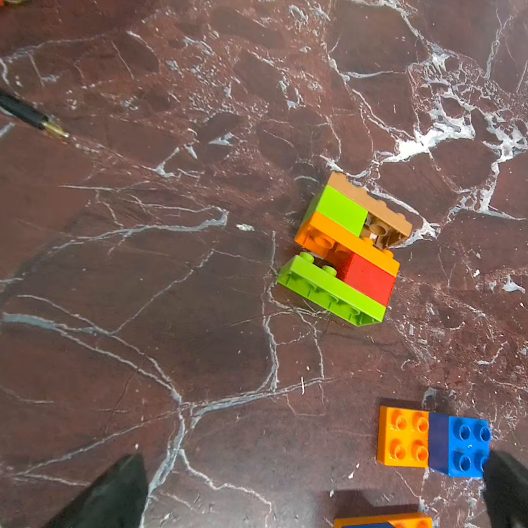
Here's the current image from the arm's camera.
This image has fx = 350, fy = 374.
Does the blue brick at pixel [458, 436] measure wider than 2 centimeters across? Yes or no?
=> Yes
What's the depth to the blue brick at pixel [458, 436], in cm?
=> Roughly 21.2 centimeters
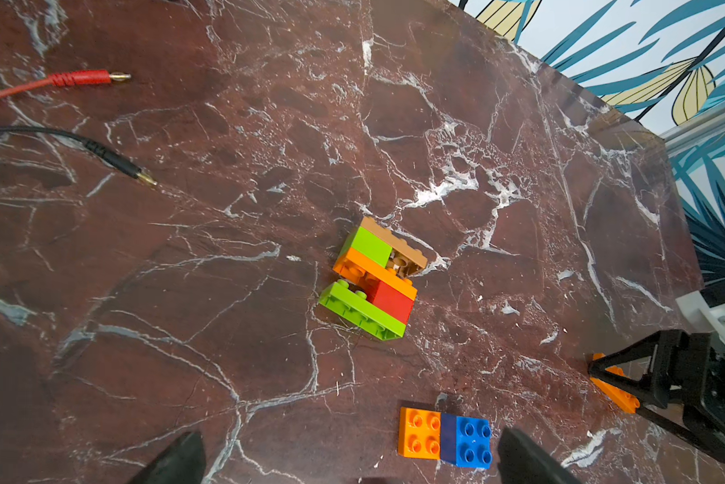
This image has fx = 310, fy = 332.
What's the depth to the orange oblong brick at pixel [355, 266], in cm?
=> Roughly 23.9 centimeters
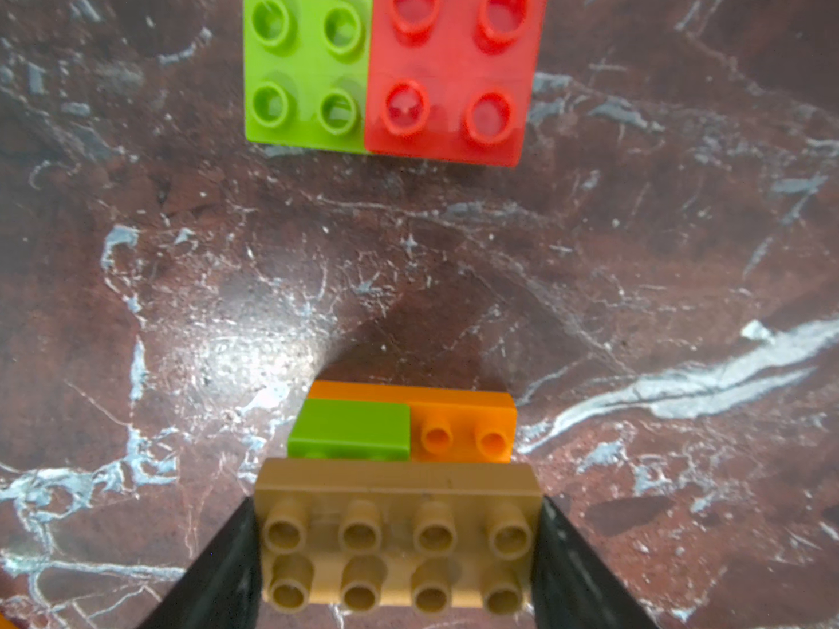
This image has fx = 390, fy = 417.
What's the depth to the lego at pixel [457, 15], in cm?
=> Roughly 7.1 centimeters
